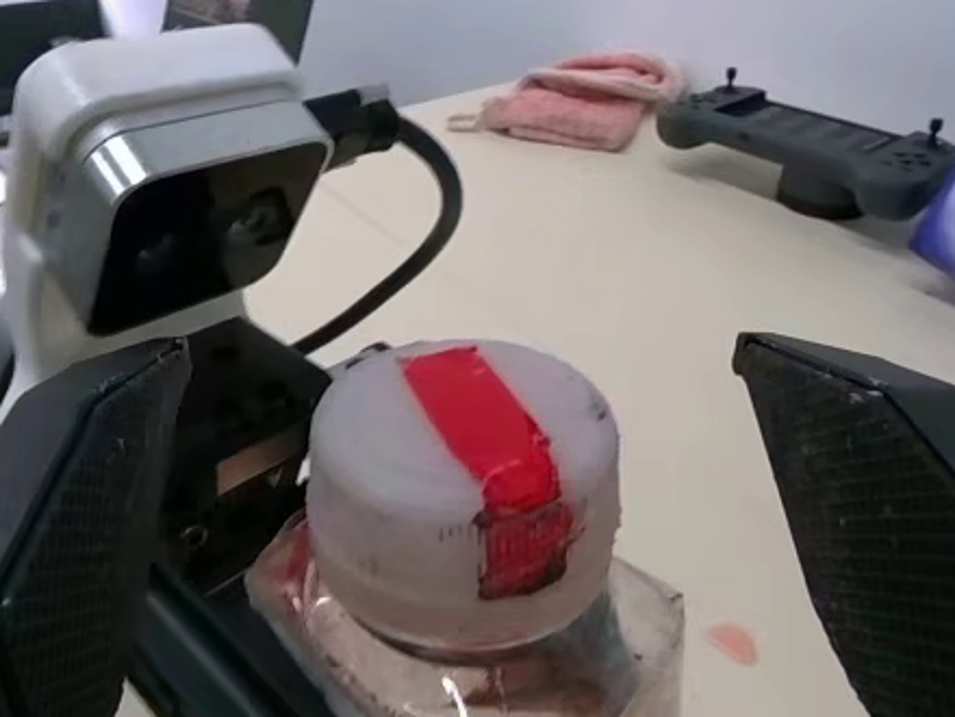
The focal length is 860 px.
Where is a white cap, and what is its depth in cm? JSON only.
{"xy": [448, 561], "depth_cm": 8.7}
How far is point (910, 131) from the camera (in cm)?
63.6
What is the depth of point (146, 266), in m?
0.134
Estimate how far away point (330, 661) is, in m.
0.100
